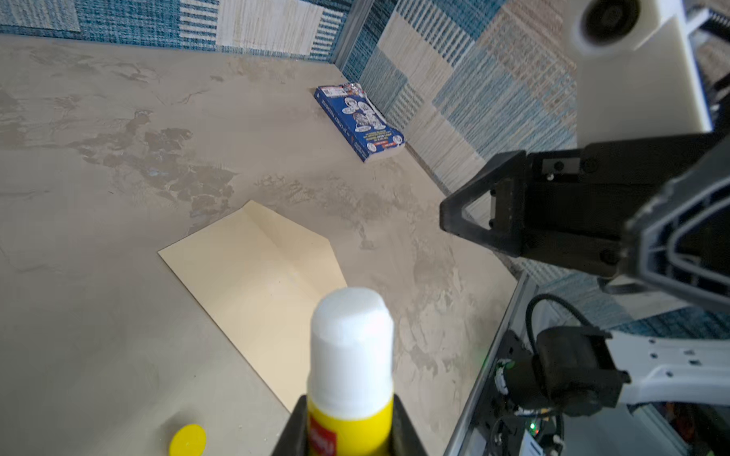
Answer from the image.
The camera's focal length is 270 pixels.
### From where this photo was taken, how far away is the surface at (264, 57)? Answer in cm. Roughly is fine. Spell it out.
fifty-eight centimetres

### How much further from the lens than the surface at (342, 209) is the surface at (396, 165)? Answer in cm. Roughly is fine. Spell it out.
sixteen centimetres

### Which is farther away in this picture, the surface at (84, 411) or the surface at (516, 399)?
the surface at (516, 399)

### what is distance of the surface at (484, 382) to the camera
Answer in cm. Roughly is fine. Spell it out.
forty-two centimetres

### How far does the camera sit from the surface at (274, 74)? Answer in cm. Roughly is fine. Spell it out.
fifty-seven centimetres

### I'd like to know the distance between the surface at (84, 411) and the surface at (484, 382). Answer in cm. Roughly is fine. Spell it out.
forty-six centimetres

